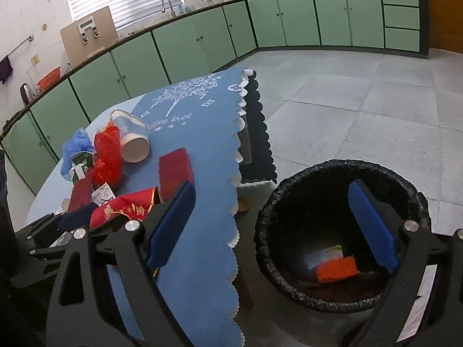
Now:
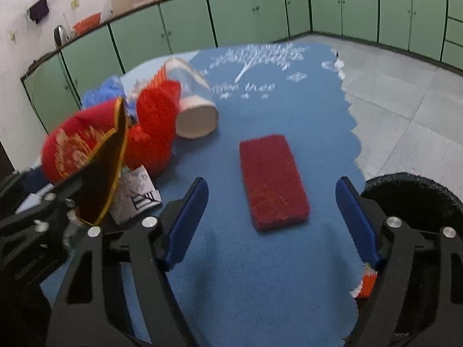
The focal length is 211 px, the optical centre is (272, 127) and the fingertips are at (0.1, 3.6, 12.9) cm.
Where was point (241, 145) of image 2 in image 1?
[159, 160]
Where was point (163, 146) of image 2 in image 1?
[114, 171]
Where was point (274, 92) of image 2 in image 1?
[190, 119]
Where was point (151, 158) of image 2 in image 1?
[109, 179]
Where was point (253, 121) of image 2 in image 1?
[174, 144]
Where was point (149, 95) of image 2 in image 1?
[100, 139]
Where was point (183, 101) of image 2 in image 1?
[123, 138]
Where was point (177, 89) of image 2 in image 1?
[116, 131]
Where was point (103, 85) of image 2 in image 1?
[74, 136]
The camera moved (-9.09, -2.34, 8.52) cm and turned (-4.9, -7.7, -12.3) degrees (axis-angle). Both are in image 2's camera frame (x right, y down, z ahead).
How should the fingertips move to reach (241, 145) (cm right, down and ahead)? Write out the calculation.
In image 1: (159, 160)
Lens distortion: too large to triangulate
Estimated depth ≈ 18.2 cm
Right of the camera = (x - centre x) * depth / focal length = (241 - 272) * 18.2 / 211 = -2.7 cm
Down from the camera = (y - centre y) * depth / focal length = (145 - 127) * 18.2 / 211 = 1.6 cm
From the fingertips = (right, down, depth) - fingertips = (-2.7, 1.6, 18.2) - (0.1, 3.6, 12.9) = (-2.8, -2.0, 5.3) cm
Between the fingers? no
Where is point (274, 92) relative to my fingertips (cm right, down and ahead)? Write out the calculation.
In image 1: (190, 119)
Lens distortion: too large to triangulate
Estimated depth ≈ 28.2 cm
Right of the camera = (x - centre x) * depth / focal length = (274 - 272) * 28.2 / 211 = 0.3 cm
Down from the camera = (y - centre y) * depth / focal length = (92 - 127) * 28.2 / 211 = -4.7 cm
From the fingertips = (right, down, depth) - fingertips = (0.3, -4.7, 28.2) - (0.1, 3.6, 12.9) = (0.2, -8.3, 15.3) cm
Between the fingers? no
